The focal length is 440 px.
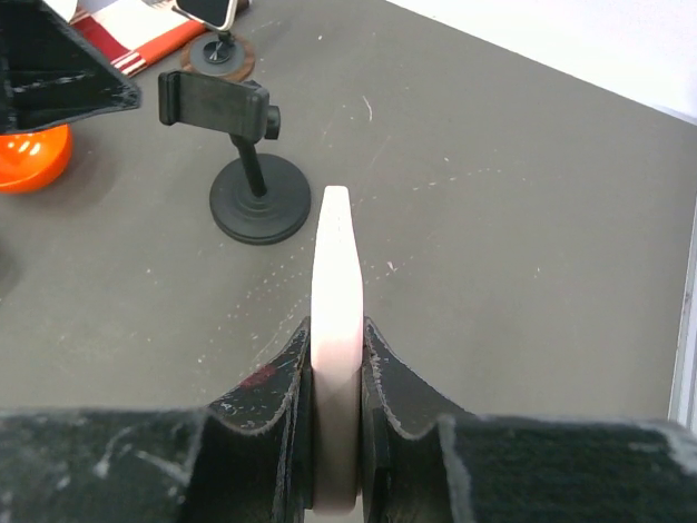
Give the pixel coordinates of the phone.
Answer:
(209, 7)

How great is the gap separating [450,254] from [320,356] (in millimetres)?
415

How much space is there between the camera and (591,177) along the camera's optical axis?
21.94 inches

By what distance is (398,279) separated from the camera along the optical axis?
477mm

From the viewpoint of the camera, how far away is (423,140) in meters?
0.553

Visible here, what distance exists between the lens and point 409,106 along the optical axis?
572mm

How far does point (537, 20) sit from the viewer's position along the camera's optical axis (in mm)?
613

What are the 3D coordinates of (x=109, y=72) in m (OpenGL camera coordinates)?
(-0.136, 0.107, -0.247)

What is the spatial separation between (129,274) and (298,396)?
1.409 feet

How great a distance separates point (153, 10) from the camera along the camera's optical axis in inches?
23.15

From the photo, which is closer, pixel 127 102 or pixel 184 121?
pixel 127 102

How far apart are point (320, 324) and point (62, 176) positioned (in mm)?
509

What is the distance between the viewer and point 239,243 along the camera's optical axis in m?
0.476

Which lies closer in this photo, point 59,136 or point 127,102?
point 127,102

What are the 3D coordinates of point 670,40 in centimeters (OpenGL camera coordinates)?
(42.1, 28.9, -56.4)

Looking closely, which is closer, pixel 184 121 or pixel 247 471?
pixel 247 471

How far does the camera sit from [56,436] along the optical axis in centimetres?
3.2

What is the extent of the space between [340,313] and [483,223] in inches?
17.64
